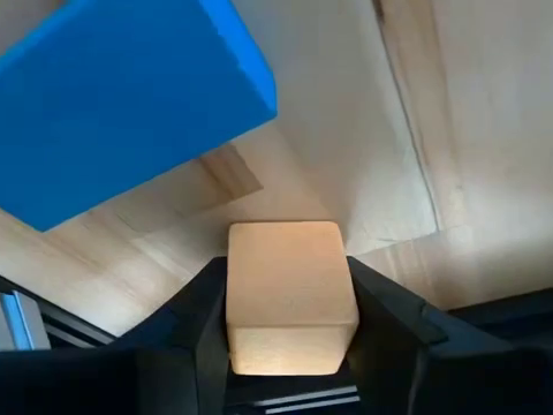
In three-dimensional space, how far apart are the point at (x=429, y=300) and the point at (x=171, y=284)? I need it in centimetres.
9.2 cm
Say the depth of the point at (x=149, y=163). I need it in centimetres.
6.8 cm
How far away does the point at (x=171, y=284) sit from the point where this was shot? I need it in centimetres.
12.4 cm
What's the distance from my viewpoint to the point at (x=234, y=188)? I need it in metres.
0.092 m
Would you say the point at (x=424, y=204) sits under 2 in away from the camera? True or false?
false
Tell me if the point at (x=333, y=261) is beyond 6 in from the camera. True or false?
false
